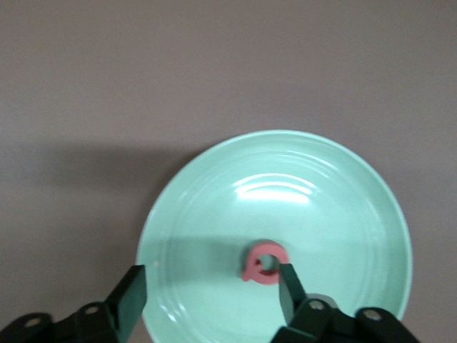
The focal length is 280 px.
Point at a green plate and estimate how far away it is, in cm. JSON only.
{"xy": [286, 214], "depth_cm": 21.2}
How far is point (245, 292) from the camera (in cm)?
21.0
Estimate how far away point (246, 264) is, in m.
0.207
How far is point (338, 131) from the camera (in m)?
0.220
